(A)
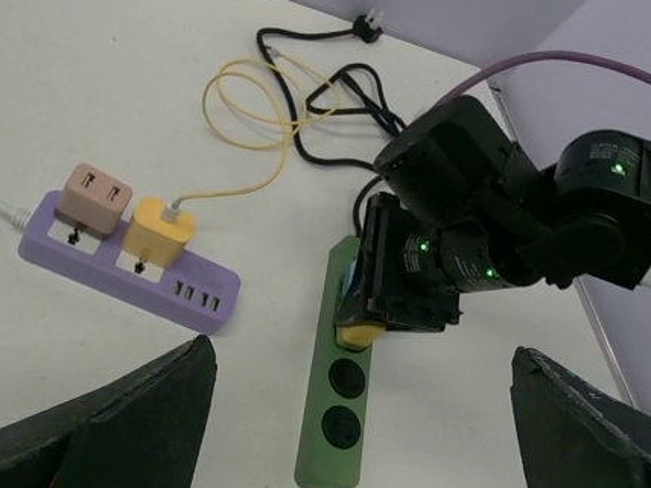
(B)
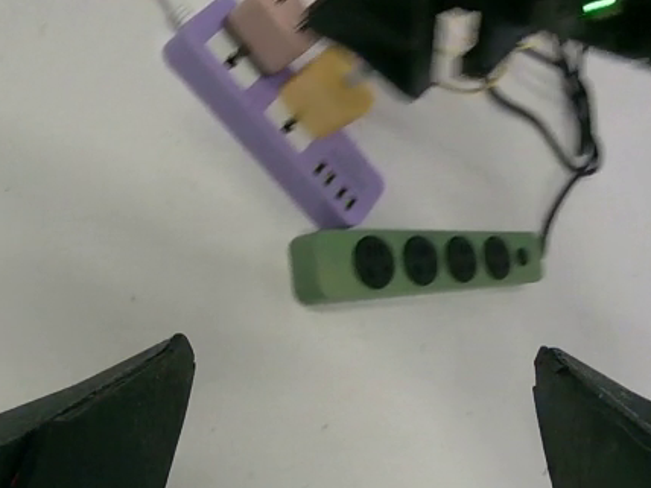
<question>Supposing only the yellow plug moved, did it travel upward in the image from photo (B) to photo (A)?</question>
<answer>no</answer>
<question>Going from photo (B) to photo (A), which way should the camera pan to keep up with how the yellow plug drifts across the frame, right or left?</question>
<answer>left</answer>
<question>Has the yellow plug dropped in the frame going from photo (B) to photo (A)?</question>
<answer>yes</answer>
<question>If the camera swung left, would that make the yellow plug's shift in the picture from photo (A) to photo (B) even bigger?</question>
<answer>yes</answer>
